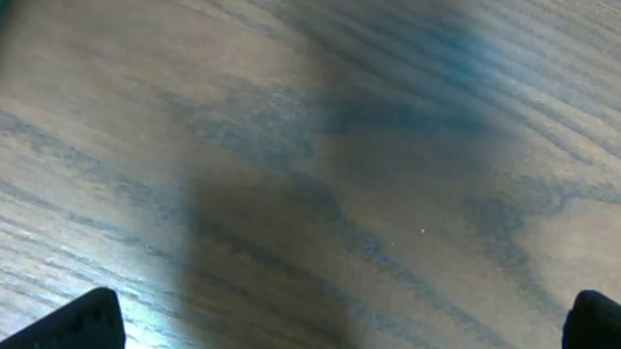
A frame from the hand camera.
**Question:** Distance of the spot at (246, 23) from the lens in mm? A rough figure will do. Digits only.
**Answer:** 198

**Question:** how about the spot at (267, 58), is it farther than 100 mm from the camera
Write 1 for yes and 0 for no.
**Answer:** 1

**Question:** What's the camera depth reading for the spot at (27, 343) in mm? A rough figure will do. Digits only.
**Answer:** 78

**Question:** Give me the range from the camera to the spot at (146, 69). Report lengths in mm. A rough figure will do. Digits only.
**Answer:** 192

